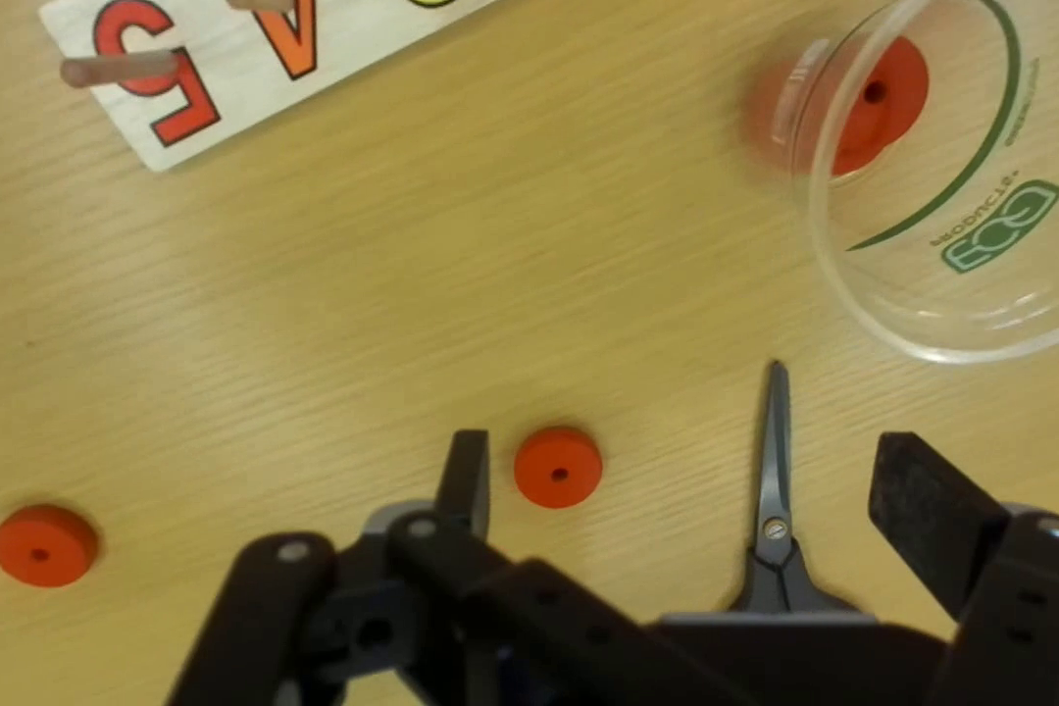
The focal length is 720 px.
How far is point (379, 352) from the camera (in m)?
0.280
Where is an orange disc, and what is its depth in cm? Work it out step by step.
Position in the image: (560, 457)
Edges: (515, 468), (601, 468)
Size in pixels = 601 − 515 = 86 px
True size ≈ 3.7 cm
Depth = focal length × true size ÷ size in pixels = 720 × 3.7 ÷ 86 = 31.0 cm
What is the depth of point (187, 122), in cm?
22.8
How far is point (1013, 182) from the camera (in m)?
0.272
